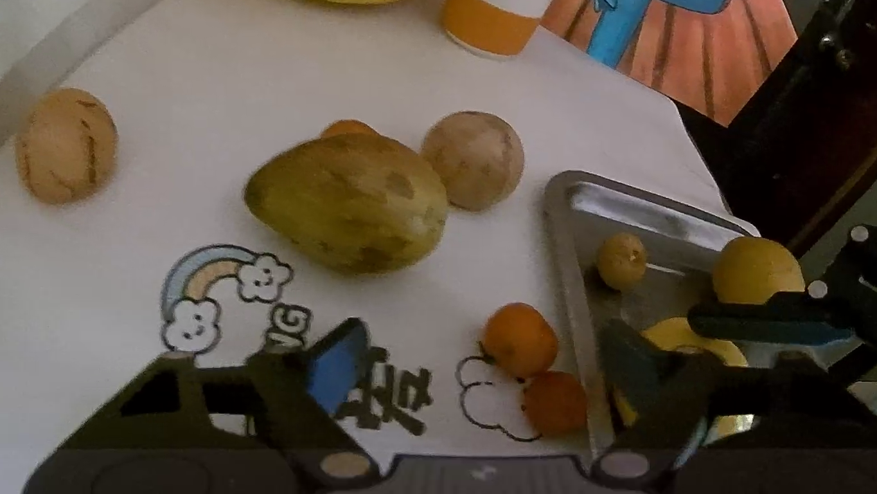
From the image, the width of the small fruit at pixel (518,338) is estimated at three centimetres.
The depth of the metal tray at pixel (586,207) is twenty-eight centimetres.
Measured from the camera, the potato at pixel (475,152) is twenty-two centimetres away.
